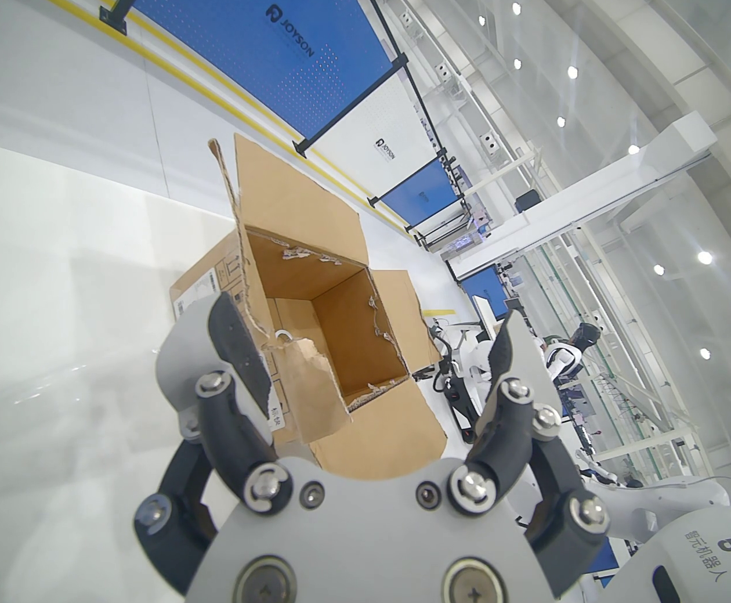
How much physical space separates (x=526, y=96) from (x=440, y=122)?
236.9 cm

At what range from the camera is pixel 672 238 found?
5.72 metres

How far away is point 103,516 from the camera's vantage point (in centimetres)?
22.9

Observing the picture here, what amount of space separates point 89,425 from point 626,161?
785.3 cm

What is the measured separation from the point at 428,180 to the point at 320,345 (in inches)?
145.69

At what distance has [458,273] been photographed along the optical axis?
676.4 cm

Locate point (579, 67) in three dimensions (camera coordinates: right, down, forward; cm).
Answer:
(478.7, -525.6, 556.2)

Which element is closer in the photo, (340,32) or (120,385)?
(120,385)

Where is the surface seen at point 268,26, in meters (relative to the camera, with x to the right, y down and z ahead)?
(-0.599, -1.685, 1.594)

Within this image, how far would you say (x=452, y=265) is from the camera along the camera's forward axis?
6.81 m

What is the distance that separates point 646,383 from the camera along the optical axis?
627.1 centimetres

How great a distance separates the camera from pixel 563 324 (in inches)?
275.81

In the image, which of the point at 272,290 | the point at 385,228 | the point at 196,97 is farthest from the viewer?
the point at 385,228

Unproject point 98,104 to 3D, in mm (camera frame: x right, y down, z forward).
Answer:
(-1133, -832, 1080)

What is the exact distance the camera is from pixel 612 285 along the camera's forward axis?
642.4 cm

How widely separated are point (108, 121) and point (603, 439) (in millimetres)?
10244

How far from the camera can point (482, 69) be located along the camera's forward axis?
6842 mm

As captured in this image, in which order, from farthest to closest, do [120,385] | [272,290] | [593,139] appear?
[593,139] > [272,290] > [120,385]

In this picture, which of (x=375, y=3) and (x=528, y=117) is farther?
(x=528, y=117)

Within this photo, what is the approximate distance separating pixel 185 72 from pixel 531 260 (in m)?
8.07

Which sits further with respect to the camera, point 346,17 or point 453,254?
point 453,254

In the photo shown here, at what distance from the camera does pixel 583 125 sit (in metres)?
5.85

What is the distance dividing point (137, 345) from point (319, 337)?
1.097 ft
